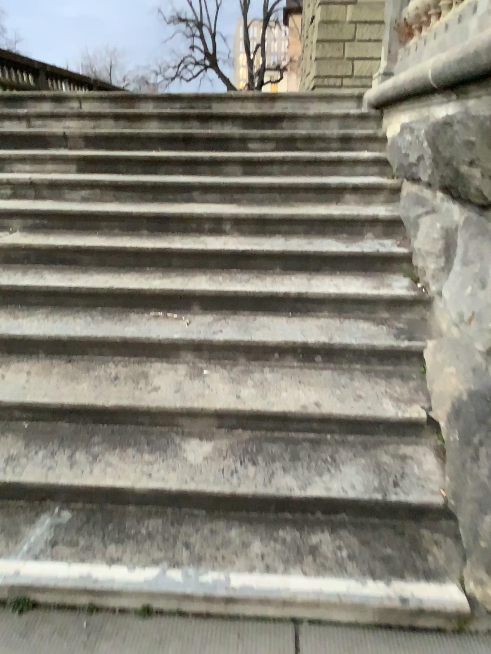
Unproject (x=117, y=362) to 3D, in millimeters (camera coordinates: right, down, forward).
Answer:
(-588, 200, 2508)

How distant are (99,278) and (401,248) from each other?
65.5 inches

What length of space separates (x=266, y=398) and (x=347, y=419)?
1.13ft

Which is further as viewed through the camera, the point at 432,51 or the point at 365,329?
the point at 432,51

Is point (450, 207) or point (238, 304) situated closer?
point (450, 207)

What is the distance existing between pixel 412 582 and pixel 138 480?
98cm

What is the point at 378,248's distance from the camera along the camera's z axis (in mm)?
3002

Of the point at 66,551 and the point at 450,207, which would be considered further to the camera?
the point at 450,207

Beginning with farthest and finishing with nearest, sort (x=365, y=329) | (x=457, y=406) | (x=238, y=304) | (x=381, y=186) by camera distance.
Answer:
(x=381, y=186)
(x=238, y=304)
(x=365, y=329)
(x=457, y=406)

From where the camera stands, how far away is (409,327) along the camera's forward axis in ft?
8.57

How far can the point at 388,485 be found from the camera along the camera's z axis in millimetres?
1967

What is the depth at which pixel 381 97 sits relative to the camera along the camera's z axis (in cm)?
359

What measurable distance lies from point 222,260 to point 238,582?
1.81 m

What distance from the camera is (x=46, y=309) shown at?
2783mm

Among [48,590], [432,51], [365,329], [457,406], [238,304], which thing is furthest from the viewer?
[432,51]

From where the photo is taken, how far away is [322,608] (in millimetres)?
1622

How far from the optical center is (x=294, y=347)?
254 centimetres

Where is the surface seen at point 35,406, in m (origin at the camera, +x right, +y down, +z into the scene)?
(-0.86, 0.36, 2.23)

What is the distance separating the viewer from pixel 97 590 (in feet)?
5.57

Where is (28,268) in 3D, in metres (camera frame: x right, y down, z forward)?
(-1.21, -0.29, 3.02)

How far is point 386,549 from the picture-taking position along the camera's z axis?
6.03 ft

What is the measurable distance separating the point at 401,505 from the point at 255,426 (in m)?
0.65

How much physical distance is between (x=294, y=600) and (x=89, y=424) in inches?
43.1
